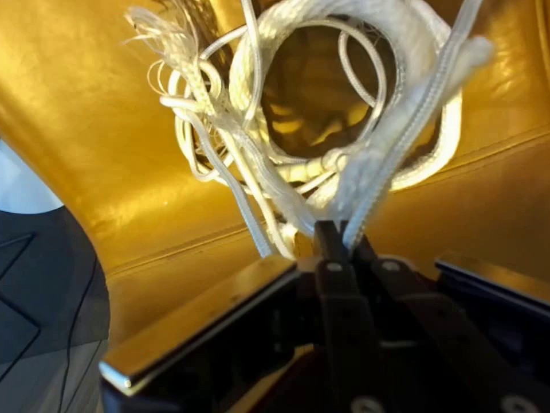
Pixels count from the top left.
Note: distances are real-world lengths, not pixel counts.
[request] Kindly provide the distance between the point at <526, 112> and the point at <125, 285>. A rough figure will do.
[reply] ~37 cm
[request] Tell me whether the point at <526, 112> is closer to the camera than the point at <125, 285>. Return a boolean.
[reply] true
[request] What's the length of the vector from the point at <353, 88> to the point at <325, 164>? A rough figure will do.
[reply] ~6 cm
